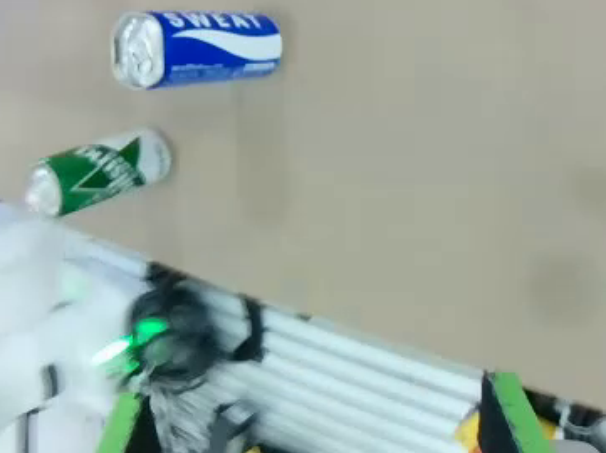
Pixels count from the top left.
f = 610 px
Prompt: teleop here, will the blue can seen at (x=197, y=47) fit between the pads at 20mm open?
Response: no

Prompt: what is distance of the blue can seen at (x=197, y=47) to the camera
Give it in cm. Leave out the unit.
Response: 38.1

